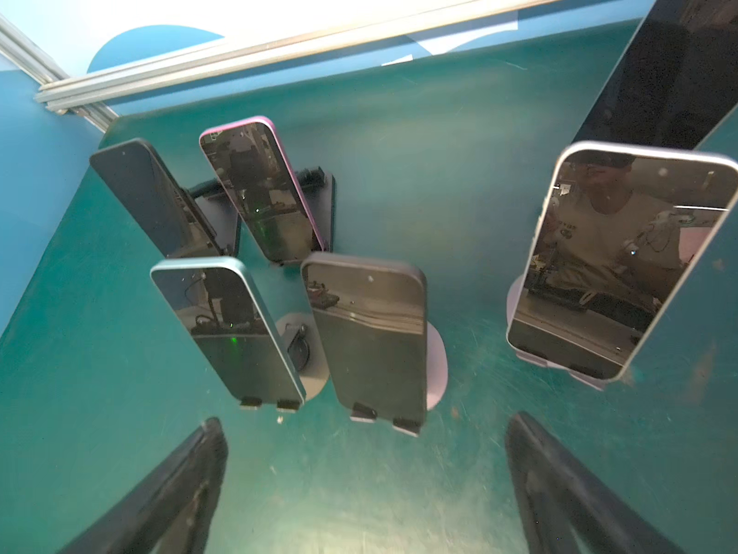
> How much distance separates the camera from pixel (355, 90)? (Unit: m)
The camera is separated from pixel (355, 90) by 0.445m.
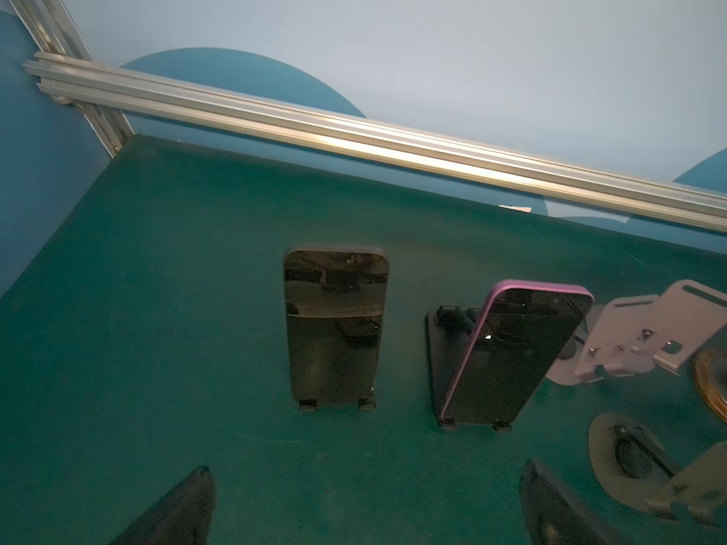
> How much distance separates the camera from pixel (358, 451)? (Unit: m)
The camera is separated from pixel (358, 451) by 0.266m.
